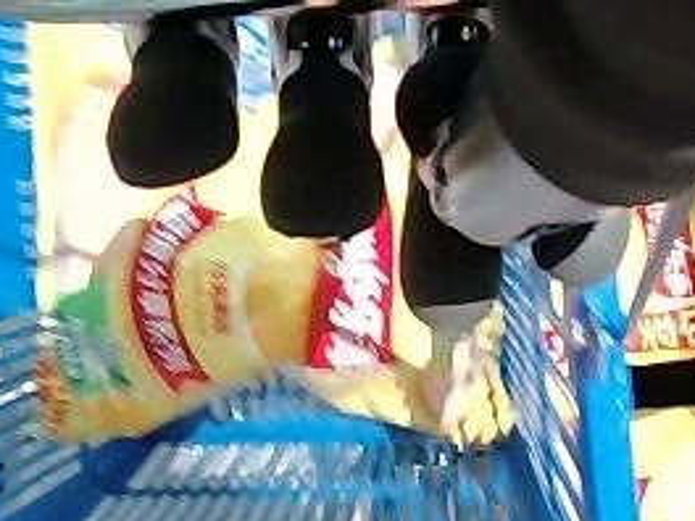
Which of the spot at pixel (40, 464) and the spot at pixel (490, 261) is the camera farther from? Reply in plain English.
The spot at pixel (40, 464), it's more distant.
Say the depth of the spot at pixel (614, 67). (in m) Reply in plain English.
Maybe 0.064 meters.
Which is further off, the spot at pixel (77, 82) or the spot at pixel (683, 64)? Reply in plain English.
Probably the spot at pixel (77, 82).
